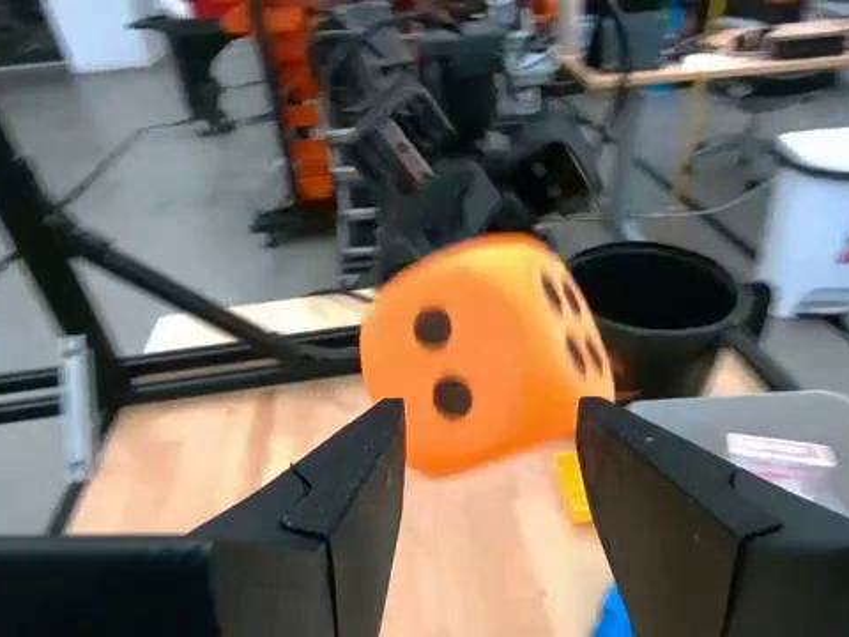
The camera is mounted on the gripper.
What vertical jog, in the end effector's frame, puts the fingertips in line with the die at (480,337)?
0.022 m down
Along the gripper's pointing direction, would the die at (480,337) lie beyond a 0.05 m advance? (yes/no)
Yes
